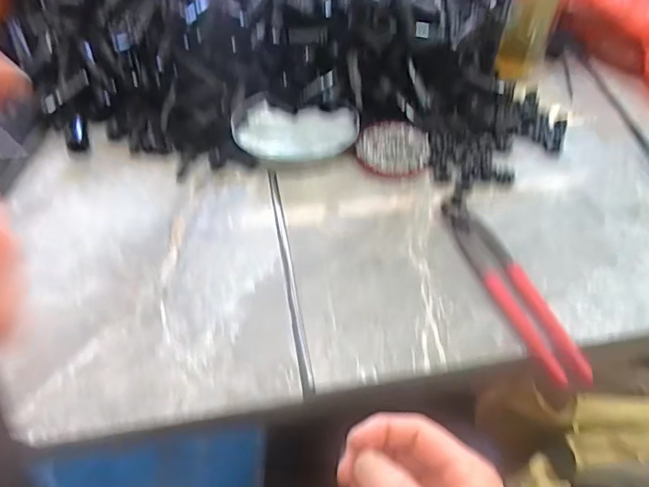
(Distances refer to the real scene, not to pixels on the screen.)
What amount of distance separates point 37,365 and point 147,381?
0.087 metres

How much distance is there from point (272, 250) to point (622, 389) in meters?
0.425

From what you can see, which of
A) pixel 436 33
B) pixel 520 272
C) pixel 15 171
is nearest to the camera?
pixel 520 272

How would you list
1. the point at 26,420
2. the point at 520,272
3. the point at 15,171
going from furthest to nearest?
the point at 15,171, the point at 520,272, the point at 26,420

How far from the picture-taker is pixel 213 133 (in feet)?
1.751

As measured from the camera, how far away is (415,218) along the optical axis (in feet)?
1.601

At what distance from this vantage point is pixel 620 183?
518 millimetres

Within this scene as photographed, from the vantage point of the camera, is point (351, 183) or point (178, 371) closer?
point (178, 371)

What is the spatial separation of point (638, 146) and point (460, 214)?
9.71 inches

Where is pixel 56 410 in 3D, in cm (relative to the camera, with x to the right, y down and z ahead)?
(-19.8, 12.3, 36.2)

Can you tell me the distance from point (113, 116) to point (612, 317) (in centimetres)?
54.2

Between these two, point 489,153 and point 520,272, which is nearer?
point 520,272

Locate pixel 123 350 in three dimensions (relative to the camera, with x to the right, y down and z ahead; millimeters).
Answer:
(-161, 86, 392)

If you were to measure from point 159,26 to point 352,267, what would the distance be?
36.5 cm

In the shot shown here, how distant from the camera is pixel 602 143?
0.551 metres

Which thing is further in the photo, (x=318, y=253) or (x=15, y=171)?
(x=15, y=171)

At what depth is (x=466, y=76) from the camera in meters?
0.580

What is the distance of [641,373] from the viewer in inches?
21.04

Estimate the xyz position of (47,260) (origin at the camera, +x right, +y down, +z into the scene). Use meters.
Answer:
(-0.250, 0.015, 0.442)

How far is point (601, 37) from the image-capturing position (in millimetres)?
654

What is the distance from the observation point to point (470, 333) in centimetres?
40.5

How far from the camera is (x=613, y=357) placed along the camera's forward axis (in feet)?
1.819

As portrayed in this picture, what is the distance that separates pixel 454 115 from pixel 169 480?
91.9 cm
